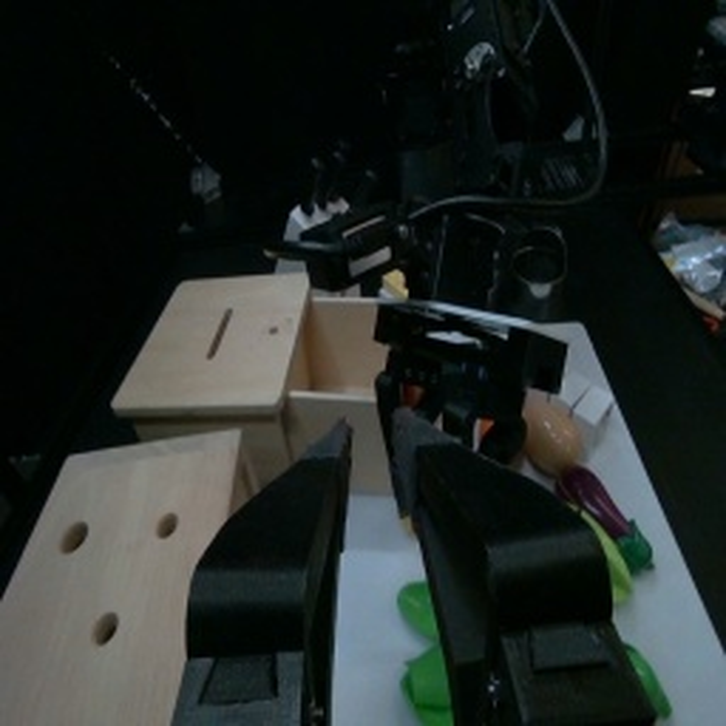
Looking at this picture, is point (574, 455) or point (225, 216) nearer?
point (574, 455)

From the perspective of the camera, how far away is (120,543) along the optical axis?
10.06 inches

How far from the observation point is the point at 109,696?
0.670 feet

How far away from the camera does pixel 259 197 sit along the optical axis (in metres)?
0.85

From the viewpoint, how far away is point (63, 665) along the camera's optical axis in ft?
0.71

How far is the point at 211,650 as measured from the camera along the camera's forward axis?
2.71 inches

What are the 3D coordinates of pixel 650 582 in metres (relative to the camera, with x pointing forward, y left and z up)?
(0.323, -0.210, -0.119)

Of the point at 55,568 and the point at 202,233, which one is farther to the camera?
the point at 202,233

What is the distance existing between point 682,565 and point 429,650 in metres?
0.20

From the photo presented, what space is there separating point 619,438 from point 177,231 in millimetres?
712

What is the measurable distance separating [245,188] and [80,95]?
0.34 meters

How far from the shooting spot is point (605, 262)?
23.14 inches

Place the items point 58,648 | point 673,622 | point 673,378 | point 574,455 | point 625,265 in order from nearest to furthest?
point 58,648 → point 673,622 → point 574,455 → point 673,378 → point 625,265

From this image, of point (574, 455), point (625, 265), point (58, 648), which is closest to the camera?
point (58, 648)

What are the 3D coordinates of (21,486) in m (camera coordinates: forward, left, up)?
(0.443, 0.346, -0.091)

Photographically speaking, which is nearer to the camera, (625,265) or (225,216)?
(625,265)

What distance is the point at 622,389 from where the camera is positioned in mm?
449

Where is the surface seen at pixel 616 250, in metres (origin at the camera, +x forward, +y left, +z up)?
(0.599, -0.342, 0.118)

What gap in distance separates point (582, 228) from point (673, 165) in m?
0.37

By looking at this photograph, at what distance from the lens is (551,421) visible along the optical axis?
1.248 feet

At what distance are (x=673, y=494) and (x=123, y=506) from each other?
42.0 centimetres

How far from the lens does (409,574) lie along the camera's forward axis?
0.35m

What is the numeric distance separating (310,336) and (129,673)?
0.903ft
